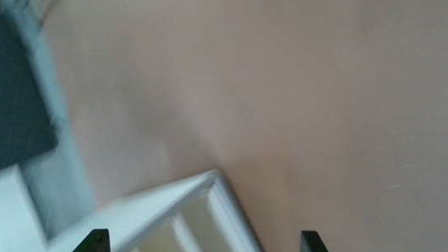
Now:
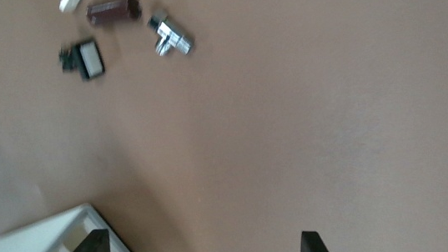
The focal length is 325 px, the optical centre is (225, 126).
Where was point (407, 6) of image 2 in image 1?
out of view
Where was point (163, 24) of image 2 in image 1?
out of view
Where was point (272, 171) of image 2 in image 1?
out of view
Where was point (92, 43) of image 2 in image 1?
out of view
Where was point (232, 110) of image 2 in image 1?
out of view
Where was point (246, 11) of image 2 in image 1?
out of view
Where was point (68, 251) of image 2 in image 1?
[185, 226]
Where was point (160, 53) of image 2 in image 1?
out of view
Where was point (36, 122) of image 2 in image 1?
[173, 53]
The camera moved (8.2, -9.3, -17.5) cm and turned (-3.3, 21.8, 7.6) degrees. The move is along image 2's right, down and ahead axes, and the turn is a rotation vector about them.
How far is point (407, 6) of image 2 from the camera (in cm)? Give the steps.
Match in image 1: out of view, so can't triangulate
Depth by eye ~ 32.0 cm
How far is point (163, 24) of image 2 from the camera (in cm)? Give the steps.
Match in image 1: out of view, so can't triangulate
Depth by eye ~ 38.6 cm
